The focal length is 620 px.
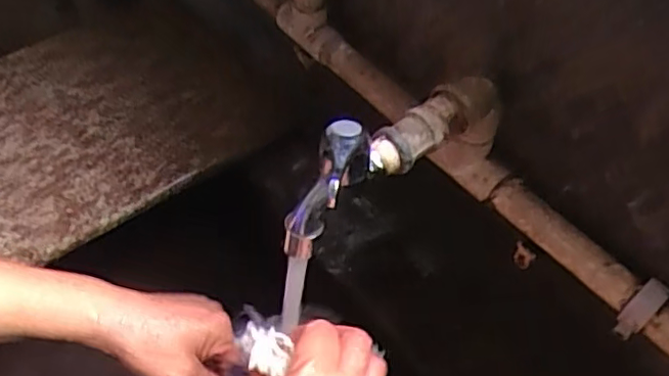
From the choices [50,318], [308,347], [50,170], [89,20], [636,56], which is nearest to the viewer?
[636,56]

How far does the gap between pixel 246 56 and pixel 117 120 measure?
17.8cm

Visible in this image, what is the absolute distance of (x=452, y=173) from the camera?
1.478 feet

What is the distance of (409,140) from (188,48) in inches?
22.98

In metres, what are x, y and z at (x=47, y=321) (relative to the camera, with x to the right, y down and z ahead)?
(-0.192, 0.089, 0.414)

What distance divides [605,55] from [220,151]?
44.5 cm

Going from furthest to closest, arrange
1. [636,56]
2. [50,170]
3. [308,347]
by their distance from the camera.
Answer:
[50,170]
[308,347]
[636,56]

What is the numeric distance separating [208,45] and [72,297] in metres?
0.490

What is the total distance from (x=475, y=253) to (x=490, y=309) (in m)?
0.056

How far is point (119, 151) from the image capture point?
2.262ft

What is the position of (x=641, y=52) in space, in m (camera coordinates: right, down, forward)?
(0.162, -0.071, 0.326)

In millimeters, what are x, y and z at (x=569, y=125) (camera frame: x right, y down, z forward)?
(150, -40, 396)

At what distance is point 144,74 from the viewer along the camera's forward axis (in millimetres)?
811

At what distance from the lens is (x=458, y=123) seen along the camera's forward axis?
381 millimetres

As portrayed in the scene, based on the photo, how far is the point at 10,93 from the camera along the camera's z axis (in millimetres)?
746

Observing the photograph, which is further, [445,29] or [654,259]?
[445,29]

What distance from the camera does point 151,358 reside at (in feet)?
1.410

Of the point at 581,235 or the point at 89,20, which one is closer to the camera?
the point at 581,235

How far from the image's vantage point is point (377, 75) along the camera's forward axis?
1.708 ft

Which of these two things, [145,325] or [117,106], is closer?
[145,325]

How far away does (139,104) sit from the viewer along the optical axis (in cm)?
73.7

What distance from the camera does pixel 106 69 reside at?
2.590 feet

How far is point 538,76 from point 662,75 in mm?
83
